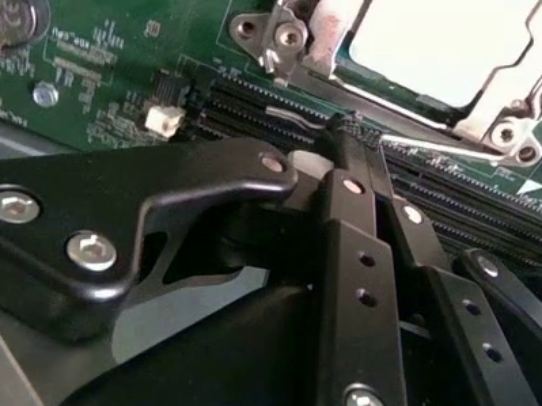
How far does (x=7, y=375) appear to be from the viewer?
0.07 meters

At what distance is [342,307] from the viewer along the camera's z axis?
78mm

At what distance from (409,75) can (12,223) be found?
0.11 metres

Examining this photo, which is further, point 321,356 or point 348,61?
point 348,61

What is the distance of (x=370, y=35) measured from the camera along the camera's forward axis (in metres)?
0.14

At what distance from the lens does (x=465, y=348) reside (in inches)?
3.20

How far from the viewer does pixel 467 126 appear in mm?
154

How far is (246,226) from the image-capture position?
10.7 cm

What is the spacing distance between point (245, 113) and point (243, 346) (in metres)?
0.10

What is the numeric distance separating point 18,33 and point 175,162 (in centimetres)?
9.2

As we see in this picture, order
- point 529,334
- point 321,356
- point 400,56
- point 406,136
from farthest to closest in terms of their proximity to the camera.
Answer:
point 406,136 → point 400,56 → point 529,334 → point 321,356

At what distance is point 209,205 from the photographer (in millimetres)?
101

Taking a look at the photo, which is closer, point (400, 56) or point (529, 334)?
point (529, 334)

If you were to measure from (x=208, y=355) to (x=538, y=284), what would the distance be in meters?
0.15

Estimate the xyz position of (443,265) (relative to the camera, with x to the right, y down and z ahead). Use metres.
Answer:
(0.036, 0.013, 0.110)

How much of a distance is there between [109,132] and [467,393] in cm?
14.3

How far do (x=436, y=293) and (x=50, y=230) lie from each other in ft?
0.21

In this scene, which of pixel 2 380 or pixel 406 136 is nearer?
pixel 2 380

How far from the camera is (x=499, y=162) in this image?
0.17 meters

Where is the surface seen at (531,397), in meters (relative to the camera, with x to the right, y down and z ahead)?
(0.038, 0.028, 0.076)

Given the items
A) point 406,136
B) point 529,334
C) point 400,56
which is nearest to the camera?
point 529,334

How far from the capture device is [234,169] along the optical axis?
4.11 inches

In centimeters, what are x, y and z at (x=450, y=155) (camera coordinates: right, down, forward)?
(5.7, -1.5, 16.7)
